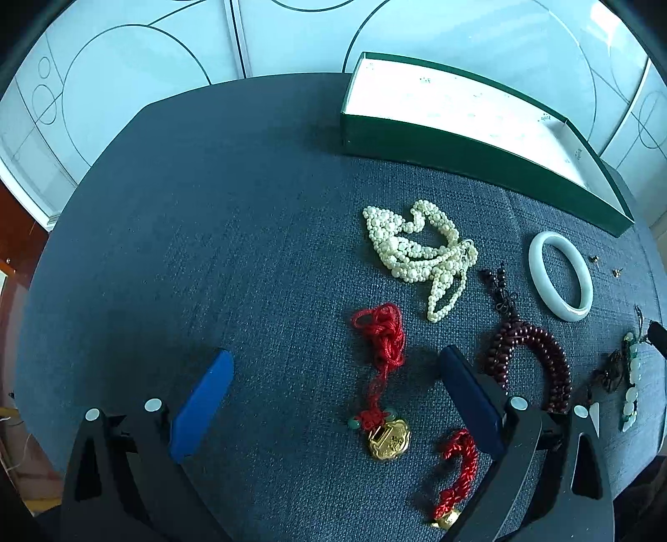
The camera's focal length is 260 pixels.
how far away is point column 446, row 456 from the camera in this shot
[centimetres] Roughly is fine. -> 9 cm.
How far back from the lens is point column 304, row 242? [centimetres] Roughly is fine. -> Estimated at 14 cm.
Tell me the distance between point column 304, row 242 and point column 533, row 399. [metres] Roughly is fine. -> Around 0.16 m.
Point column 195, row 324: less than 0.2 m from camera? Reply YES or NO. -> YES
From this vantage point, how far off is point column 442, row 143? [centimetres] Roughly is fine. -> 15 cm or so.
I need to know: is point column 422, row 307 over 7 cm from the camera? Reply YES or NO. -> YES
